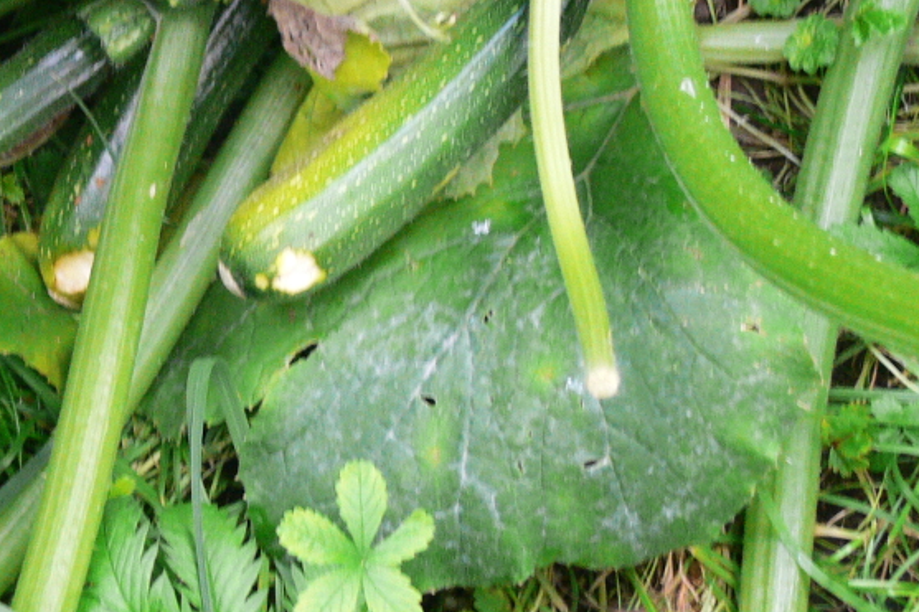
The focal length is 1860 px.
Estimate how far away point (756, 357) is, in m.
0.662
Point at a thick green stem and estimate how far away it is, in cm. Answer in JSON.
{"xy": [834, 210], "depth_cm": 69.6}
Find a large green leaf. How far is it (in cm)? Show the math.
Location: (515, 373)
Opposite edges: (152, 409), (805, 355)
Size in pixels = √((805 − 152)² + (409 − 355)²) = 655 px
Physical size ≈ 24.1 cm
Depth = focal length × physical size / size in pixels = 1860 × 24.1 / 655 = 68.4 cm
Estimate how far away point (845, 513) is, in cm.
72.9
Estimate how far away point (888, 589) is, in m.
0.691
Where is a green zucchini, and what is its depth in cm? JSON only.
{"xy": [385, 154], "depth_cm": 66.7}
